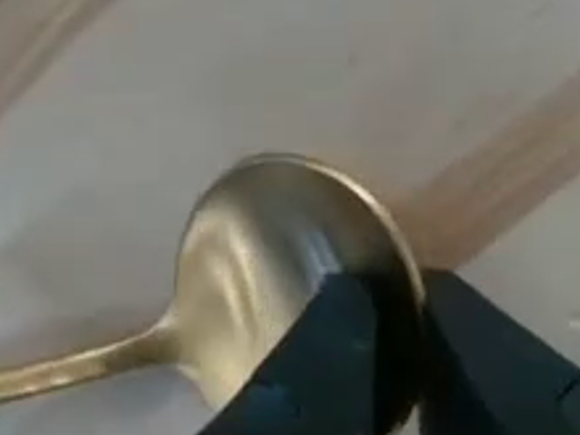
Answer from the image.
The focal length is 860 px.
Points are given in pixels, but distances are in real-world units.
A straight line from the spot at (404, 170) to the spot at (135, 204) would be 0.038 metres long.
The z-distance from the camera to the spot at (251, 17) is 0.113 metres.
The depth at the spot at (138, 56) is 0.116 metres.
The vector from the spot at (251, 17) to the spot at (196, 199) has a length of 0.026 metres.
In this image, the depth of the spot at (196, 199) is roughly 0.119 metres.
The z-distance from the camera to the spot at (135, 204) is 0.121 metres.
